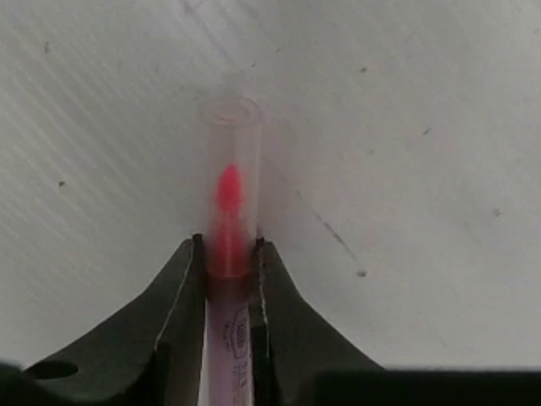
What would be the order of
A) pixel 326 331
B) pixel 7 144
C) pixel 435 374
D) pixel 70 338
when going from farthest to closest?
1. pixel 70 338
2. pixel 7 144
3. pixel 326 331
4. pixel 435 374

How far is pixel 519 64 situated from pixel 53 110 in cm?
10.0

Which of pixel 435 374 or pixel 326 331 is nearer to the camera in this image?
pixel 435 374

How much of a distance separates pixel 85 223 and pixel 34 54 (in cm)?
4.5

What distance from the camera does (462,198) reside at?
5.49 inches

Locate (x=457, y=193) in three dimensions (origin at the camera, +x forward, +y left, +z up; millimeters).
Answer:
(139, -41, 2)

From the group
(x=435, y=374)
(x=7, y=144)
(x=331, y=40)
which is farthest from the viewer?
(x=7, y=144)

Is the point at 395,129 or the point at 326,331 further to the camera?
the point at 395,129

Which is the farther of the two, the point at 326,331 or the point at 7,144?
the point at 7,144

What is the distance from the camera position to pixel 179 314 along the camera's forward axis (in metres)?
0.097

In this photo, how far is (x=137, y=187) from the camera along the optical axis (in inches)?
5.86

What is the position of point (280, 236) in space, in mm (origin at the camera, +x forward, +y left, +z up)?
(151, -2, -8)

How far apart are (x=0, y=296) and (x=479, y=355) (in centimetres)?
13.3

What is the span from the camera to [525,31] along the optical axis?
11.8cm

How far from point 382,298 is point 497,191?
0.040m

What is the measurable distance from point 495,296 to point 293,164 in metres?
0.060

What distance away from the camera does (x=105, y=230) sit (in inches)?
6.20

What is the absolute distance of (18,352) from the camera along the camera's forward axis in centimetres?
18.8

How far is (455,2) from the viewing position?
116mm

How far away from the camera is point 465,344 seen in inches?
6.43

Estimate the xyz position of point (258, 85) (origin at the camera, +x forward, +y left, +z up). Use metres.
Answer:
(0.131, 0.003, 0.025)

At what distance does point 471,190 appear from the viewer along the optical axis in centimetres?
13.8
